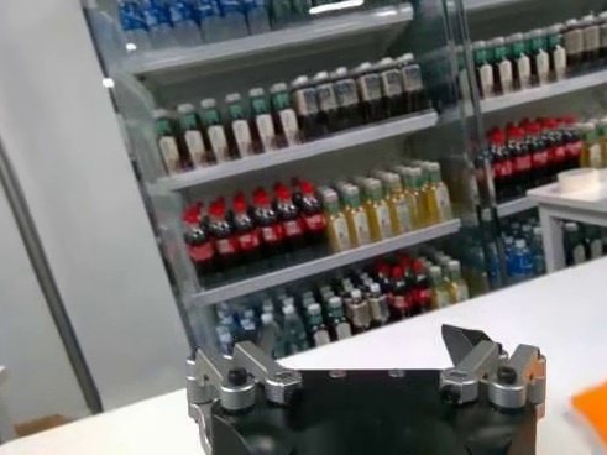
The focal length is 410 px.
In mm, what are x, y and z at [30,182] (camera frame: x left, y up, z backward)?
(1068, 176, -1676)

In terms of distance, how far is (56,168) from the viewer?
1675 millimetres

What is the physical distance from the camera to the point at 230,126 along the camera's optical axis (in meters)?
1.236

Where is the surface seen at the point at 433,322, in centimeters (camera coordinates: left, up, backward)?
(-18.4, -13.4, -56.2)

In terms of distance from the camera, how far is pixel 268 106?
125.3cm

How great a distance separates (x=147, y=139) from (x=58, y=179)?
74.1 centimetres

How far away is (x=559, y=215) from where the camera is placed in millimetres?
1111

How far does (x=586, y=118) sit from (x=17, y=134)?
2151 millimetres

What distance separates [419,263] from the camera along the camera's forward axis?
4.362ft

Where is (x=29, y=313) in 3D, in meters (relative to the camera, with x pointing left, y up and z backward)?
(1.127, -0.355, -1.752)

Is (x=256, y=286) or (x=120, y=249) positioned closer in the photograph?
(x=256, y=286)

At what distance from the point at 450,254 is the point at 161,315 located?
1236 mm

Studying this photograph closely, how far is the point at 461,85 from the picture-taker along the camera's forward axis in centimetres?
113.8

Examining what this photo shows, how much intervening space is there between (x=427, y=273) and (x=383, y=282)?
15.2 cm

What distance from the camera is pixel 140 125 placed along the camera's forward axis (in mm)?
1140

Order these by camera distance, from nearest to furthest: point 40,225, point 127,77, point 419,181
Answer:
point 127,77 → point 419,181 → point 40,225

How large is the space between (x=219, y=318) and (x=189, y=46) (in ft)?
2.852

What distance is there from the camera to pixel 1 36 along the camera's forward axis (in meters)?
1.586

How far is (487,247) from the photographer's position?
1.251 m

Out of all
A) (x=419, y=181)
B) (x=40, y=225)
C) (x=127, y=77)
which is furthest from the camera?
(x=40, y=225)

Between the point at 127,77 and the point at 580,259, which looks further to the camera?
the point at 580,259

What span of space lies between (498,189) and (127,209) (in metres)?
1.437
